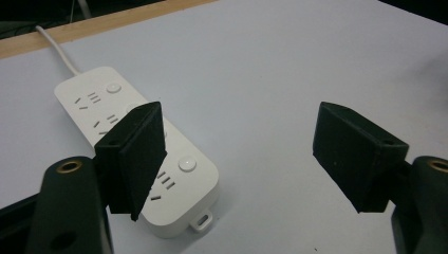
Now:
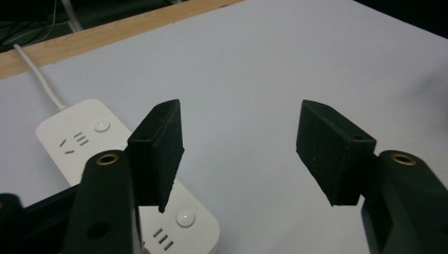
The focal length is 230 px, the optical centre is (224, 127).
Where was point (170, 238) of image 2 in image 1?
[172, 180]
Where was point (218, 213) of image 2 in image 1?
[218, 169]
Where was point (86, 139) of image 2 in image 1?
[98, 98]
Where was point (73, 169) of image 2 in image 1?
[87, 122]
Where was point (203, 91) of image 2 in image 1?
[208, 68]
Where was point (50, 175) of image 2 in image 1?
[64, 132]
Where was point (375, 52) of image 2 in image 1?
[378, 38]
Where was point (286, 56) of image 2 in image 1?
[290, 40]
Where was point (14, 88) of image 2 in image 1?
[35, 61]
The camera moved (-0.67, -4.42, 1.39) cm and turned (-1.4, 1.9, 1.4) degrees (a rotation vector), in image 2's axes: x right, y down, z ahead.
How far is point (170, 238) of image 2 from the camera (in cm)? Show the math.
Same point in image 1: (172, 180)
Lens distortion: small
Without the rotation = (172, 180) rotated by (1.4, -1.9, -1.4) degrees = (165, 176)
Parallax in y = 176 - 238 = -62 px
Pixels from centre = 176 - 127 = 49 px
Depth = (focal length * move down - pixels from centre * move ahead) / parallax = (230 * (-4.42) - 49 * 1.39) / (-62) = (-1016.6 - 68.11) / (-62) = -1084.71 / (-62) = 17.5 cm
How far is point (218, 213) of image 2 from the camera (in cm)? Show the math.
Same point in image 1: (218, 169)
Lens distortion: small
Without the rotation = (218, 169) rotated by (1.4, -1.9, -1.4) degrees = (211, 163)
Parallax in y = 163 - 213 = -50 px
Pixels from centre = 163 - 127 = 36 px
Depth = (focal length * move down - pixels from centre * move ahead) / parallax = (230 * (-4.42) - 36 * 1.39) / (-50) = (-1016.6 - 50.04) / (-50) = -1066.64 / (-50) = 21.3 cm
